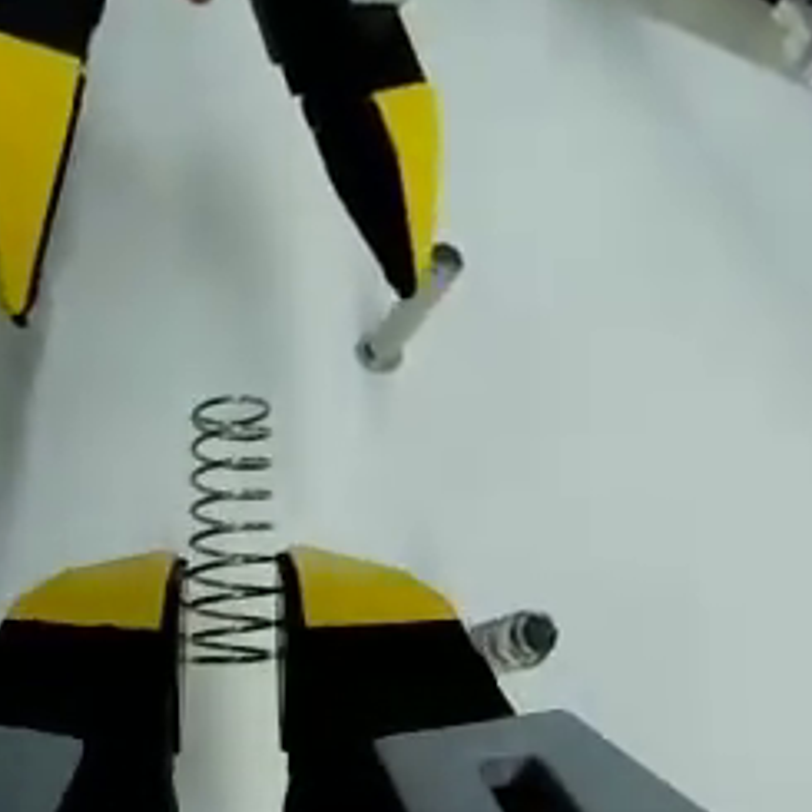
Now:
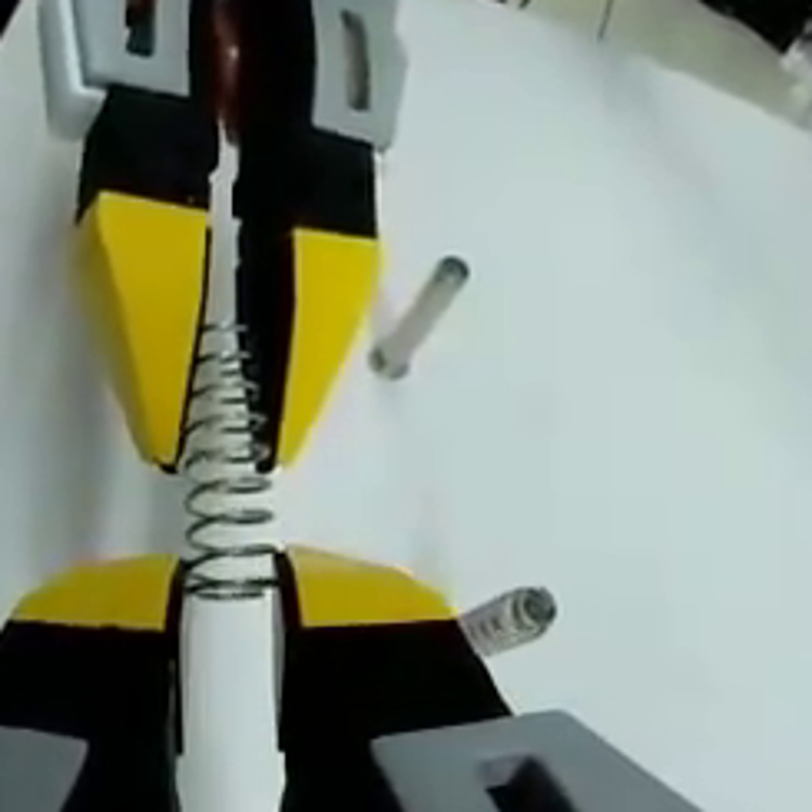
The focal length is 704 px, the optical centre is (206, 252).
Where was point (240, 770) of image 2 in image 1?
[241, 774]
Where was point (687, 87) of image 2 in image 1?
[681, 42]
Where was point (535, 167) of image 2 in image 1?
[527, 126]
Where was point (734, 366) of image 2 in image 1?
[734, 331]
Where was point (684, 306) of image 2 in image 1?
[682, 269]
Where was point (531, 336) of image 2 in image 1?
[526, 304]
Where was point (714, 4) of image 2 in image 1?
out of view
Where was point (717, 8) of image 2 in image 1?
out of view
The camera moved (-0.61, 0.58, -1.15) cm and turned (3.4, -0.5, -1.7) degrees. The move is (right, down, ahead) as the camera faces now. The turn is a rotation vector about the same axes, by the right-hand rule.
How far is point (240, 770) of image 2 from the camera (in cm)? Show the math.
In image 1: (241, 774)
Lens distortion: too large to triangulate
Depth by eye ≈ 15.6 cm
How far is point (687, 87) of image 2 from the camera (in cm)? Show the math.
In image 1: (681, 42)
Lens distortion: too large to triangulate
Depth by eye ≈ 55.1 cm
